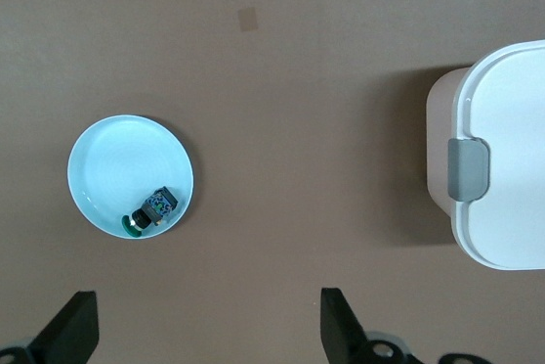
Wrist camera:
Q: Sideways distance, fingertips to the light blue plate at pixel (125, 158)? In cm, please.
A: Left 15.3 centimeters.
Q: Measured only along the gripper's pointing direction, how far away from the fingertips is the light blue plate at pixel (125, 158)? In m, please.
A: 0.398 meters.
